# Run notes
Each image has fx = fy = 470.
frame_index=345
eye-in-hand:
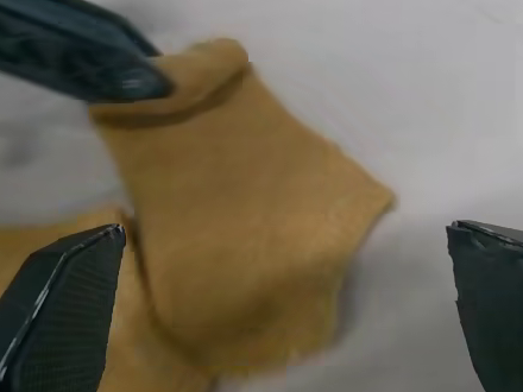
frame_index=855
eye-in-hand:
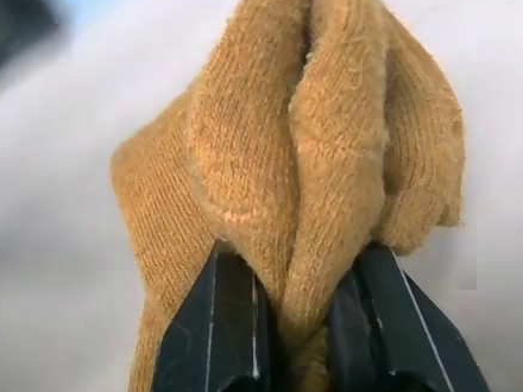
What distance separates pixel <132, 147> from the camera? 11.8 cm
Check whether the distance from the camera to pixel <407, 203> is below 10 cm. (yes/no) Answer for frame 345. no
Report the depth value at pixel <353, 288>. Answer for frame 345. 14.4 cm
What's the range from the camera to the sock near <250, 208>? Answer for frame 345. 16.0 cm
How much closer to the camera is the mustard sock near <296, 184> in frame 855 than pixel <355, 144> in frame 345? 11.5 cm
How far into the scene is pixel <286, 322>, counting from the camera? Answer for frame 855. 6.9 cm
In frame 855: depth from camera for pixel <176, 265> 9.8 cm
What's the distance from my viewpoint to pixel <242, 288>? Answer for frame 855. 6.9 cm
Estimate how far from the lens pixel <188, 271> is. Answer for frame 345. 14.1 cm
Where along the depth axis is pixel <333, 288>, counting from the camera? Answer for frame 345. 14.4 cm
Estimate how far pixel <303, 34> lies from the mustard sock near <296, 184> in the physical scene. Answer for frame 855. 2.7 cm
